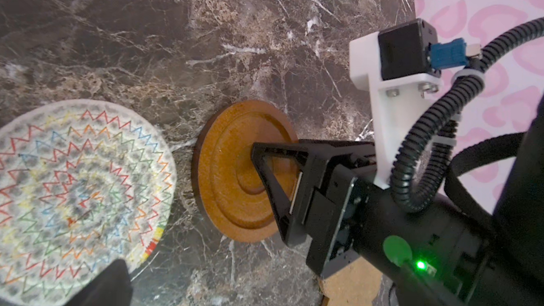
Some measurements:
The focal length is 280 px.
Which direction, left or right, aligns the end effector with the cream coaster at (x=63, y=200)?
left
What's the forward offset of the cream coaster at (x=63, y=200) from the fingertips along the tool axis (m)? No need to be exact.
0.06 metres
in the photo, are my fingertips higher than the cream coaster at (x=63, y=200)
no
